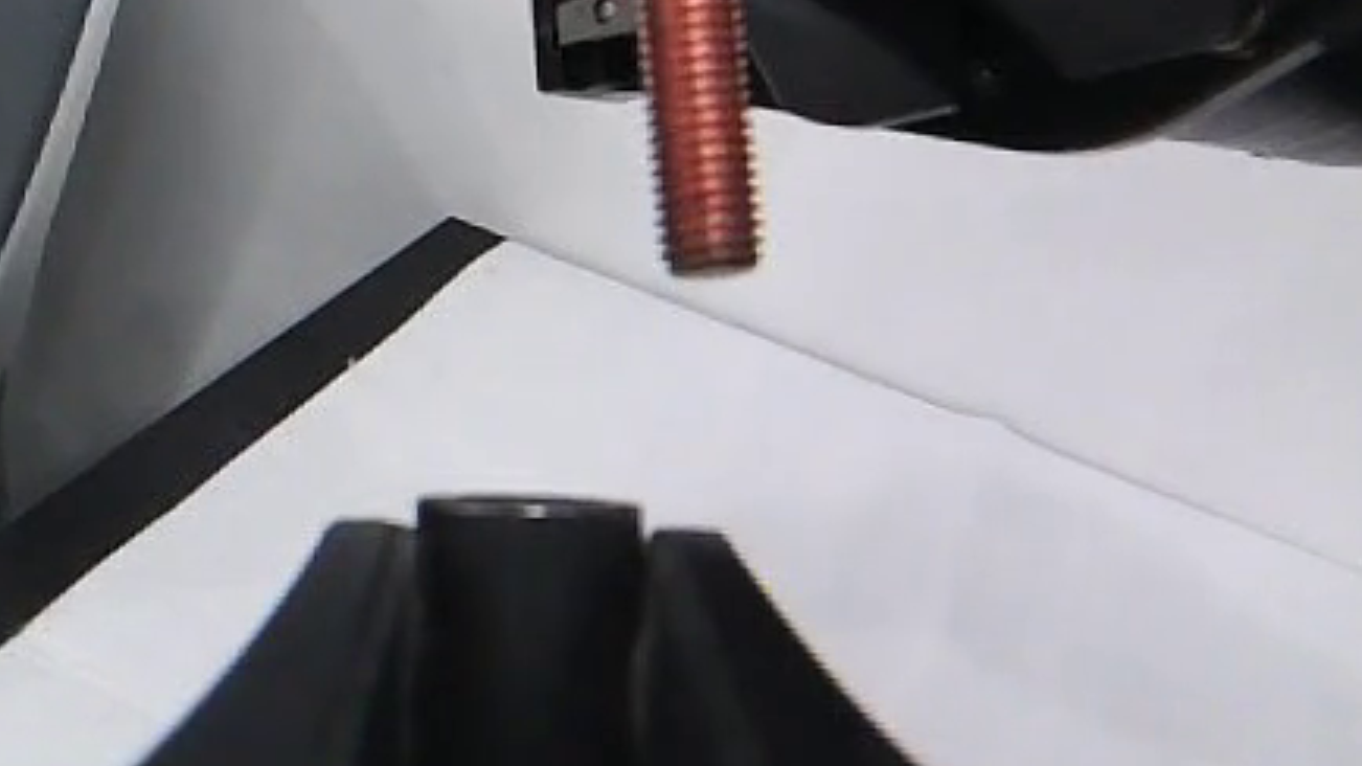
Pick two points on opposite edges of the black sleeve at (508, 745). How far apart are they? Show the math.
Real size: about 1.5 cm
Edge pixels: (414, 742), (634, 751)
Apparent size = sqrt((634 - 414)^2 + (751 - 742)^2) = 220 px
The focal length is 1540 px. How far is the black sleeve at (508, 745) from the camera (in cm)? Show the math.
Distance = focal length * real size / apparent size = 1540 * 1.5 / 220 = 10.5 cm
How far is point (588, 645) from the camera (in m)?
0.10
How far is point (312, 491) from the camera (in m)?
0.62
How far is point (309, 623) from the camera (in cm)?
9.7
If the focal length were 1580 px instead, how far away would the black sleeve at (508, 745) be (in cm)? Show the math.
Distance = focal length * real size / apparent size = 1580 * 1.5 / 220 = 10.8 cm
